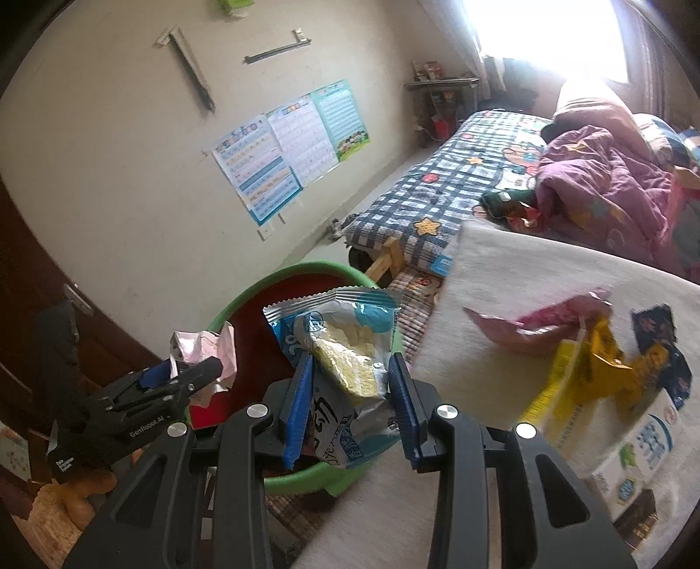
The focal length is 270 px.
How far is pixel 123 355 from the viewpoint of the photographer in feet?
3.304

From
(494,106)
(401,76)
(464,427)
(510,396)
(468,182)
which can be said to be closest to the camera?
(464,427)

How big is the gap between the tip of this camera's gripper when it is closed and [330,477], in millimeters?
102

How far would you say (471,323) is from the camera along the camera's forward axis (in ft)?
0.804

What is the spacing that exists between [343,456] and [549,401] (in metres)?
0.143

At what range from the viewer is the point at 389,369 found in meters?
0.110

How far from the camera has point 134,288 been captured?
105.7 cm

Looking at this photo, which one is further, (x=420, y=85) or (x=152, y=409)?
(x=420, y=85)

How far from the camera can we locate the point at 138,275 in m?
1.057

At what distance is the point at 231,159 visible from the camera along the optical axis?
1.228 meters

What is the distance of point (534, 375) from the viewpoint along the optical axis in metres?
0.189

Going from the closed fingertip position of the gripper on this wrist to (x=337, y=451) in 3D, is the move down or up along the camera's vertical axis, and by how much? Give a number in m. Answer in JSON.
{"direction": "down", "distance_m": 0.036}

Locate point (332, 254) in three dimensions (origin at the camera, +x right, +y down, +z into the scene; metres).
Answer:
(-0.121, -0.271, 1.738)

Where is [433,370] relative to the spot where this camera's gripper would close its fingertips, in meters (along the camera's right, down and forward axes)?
(0.073, 0.031, 0.100)

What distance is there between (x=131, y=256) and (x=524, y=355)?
4.924ft

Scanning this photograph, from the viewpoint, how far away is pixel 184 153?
1.025 metres

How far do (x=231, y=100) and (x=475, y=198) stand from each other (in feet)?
4.354

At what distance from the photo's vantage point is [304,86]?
134.0cm

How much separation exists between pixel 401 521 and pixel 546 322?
20.3 centimetres

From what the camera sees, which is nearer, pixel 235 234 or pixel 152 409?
pixel 152 409

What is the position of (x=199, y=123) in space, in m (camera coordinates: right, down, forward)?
(-0.773, -0.880, 1.009)

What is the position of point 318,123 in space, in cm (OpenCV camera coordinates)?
(-21.6, -115.9, 154.2)

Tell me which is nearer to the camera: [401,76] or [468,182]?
[468,182]

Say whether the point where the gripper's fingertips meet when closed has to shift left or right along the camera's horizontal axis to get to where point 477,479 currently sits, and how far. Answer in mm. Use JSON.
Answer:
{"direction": "right", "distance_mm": 29}

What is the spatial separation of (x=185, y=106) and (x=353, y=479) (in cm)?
155.6

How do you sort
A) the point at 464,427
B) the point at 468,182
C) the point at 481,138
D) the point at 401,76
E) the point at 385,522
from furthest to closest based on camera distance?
the point at 401,76 → the point at 481,138 → the point at 468,182 → the point at 385,522 → the point at 464,427

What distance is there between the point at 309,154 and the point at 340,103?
19.59 inches
